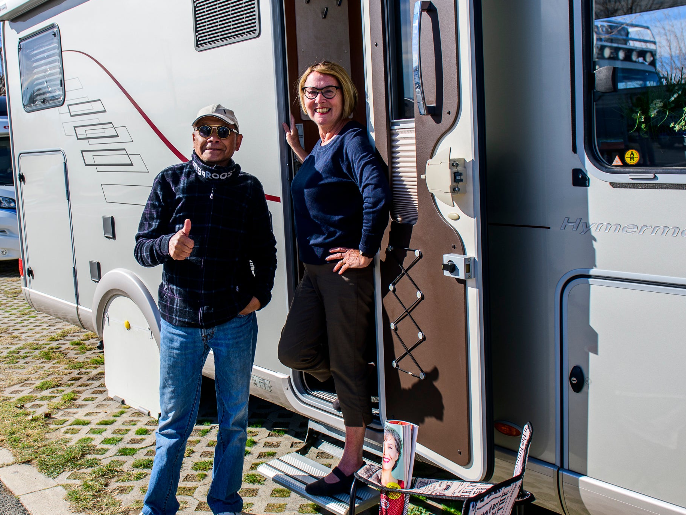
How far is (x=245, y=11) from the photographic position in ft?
10.7

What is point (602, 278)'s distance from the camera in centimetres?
234

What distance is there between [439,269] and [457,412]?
0.50 m

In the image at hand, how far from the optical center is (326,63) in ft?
9.50

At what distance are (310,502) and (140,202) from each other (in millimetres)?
1902

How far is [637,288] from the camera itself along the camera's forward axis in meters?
2.27

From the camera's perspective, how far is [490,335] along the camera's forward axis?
2505 millimetres

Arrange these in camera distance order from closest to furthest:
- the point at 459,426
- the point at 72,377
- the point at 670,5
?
the point at 670,5 < the point at 459,426 < the point at 72,377

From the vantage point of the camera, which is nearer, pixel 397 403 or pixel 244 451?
pixel 397 403

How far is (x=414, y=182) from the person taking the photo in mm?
2667

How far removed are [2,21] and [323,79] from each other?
12.2 feet

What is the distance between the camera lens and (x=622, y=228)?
7.50ft

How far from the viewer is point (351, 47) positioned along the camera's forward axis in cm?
372

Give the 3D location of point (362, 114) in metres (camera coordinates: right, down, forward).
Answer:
(0.10, -0.76, 3.83)

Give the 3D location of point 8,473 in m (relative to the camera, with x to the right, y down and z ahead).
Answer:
(-1.79, 1.16, 3.72)

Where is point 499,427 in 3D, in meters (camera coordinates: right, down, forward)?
(0.56, 0.61, 2.70)

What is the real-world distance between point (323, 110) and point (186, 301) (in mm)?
950

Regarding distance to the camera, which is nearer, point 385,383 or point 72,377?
point 385,383

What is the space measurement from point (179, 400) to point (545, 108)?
179 centimetres

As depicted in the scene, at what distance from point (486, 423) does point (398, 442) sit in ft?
1.08

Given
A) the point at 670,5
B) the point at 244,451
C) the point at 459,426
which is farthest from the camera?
the point at 244,451

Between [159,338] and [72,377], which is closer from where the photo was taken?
[159,338]

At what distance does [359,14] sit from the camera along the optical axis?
389 centimetres
